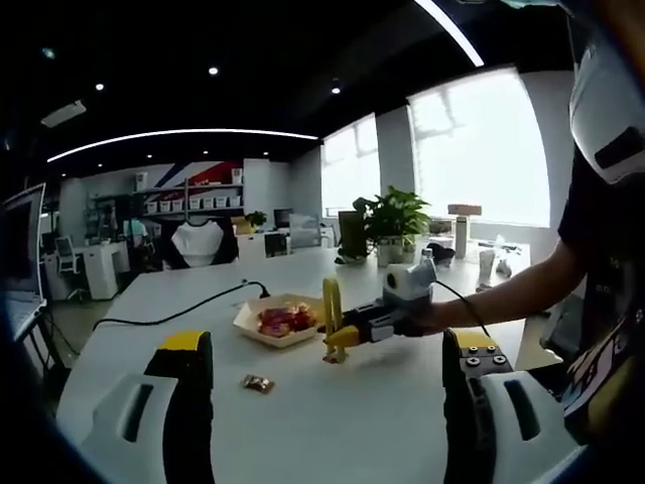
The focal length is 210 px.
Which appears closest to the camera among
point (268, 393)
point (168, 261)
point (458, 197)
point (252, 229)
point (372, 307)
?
point (268, 393)

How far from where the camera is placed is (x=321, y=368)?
289 millimetres

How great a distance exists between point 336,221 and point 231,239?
9.946 ft

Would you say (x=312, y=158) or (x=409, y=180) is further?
(x=312, y=158)

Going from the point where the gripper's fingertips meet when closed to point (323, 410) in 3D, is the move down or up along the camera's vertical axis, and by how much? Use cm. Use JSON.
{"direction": "down", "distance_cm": 16.1}

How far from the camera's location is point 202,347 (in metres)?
0.08

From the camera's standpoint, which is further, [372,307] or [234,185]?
[234,185]

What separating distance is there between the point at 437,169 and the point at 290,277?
7.580 feet

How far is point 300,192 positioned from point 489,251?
15.384 ft

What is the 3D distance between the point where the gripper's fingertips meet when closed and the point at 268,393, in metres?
0.21

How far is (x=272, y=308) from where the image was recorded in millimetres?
491

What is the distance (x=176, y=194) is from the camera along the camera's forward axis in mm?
3967

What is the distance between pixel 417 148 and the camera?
7.962 feet

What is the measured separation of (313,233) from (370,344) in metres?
2.75

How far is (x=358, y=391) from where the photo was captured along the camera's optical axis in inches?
9.20

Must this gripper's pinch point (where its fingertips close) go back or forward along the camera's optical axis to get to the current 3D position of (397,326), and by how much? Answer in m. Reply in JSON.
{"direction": "forward", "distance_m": 0.150}

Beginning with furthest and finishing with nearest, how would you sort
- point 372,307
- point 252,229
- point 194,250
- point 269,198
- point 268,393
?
point 269,198, point 252,229, point 194,250, point 372,307, point 268,393

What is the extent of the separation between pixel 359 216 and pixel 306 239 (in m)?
1.90

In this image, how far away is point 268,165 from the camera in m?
5.08

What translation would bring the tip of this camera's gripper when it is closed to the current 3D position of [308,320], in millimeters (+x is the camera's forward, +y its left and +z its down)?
(277, 36, 109)

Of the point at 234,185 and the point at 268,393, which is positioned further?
the point at 234,185

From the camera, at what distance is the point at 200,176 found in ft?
14.09

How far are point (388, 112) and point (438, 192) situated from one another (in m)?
1.41

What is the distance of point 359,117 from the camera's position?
3065 mm

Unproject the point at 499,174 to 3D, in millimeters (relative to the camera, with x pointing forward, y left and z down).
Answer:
(1610, -1796, -683)

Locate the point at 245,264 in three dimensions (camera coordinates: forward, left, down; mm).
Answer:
(1017, 421, 125)

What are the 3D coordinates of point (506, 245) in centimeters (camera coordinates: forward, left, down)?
(113.5, -129.0, 4.0)
